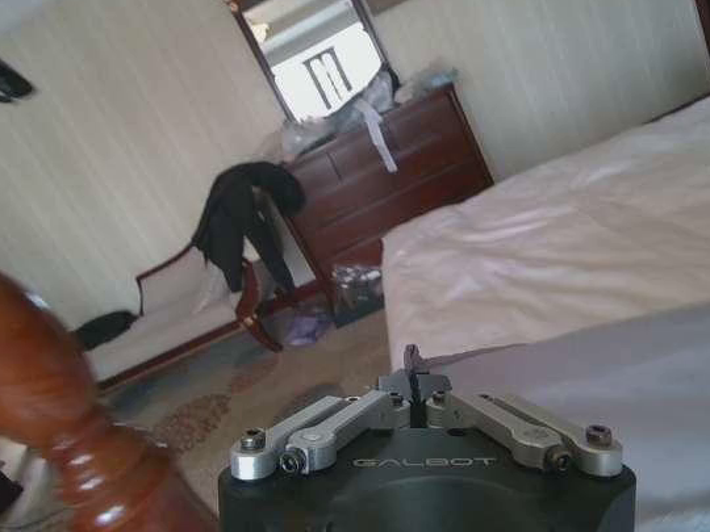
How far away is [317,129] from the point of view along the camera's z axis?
2921mm

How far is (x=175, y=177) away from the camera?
3444 millimetres

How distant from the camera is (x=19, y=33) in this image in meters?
3.20

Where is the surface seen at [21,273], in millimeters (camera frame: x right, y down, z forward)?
(-2303, 55, 3680)

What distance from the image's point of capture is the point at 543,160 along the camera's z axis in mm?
3340

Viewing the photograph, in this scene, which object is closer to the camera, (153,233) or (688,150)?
(688,150)

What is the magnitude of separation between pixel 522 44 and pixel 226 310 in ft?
7.82

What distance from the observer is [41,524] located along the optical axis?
2400 millimetres

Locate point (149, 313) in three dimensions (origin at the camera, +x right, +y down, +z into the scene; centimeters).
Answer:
(-138.1, 31.9, 355.5)

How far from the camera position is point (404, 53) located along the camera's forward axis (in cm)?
316.6

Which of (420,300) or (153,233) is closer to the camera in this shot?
(420,300)

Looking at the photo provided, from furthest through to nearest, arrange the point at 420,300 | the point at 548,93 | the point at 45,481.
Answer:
the point at 548,93, the point at 45,481, the point at 420,300

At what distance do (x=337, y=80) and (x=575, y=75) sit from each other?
1.49 meters

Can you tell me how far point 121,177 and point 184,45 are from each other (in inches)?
37.38

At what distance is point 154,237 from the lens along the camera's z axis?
3.57m

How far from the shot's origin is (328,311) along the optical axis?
2.99m

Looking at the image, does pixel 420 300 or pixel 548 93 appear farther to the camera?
pixel 548 93

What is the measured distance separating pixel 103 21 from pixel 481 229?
3007 mm

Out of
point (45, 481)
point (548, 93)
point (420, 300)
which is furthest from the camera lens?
point (548, 93)

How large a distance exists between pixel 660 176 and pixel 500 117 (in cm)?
242.1

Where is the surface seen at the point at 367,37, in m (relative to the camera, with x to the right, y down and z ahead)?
(0.078, -1.376, 3.101)

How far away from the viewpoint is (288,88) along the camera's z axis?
10.493ft

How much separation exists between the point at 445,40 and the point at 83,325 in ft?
9.99
